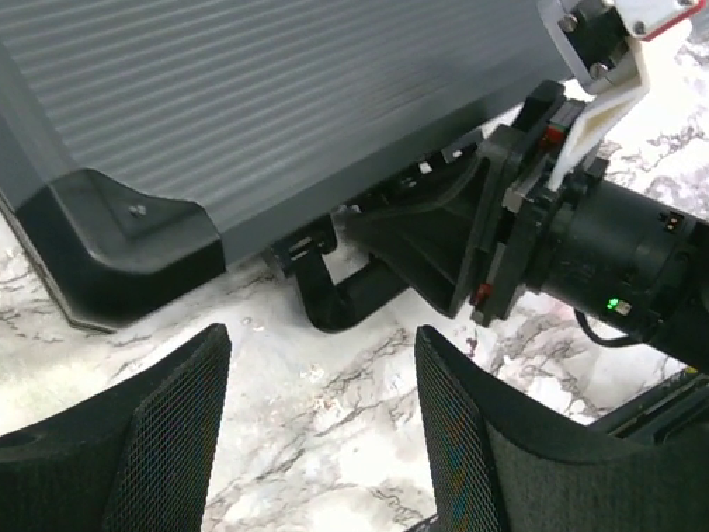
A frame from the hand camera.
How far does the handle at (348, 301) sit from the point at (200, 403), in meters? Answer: They're about 0.19 m apart.
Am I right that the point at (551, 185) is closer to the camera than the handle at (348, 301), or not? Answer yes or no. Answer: Yes
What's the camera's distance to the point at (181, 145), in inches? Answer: Somewhere near 7 in.
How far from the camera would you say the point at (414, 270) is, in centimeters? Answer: Around 28 cm.
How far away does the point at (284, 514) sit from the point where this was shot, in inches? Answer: 12 in or so.
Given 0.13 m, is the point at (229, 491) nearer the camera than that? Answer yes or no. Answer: No
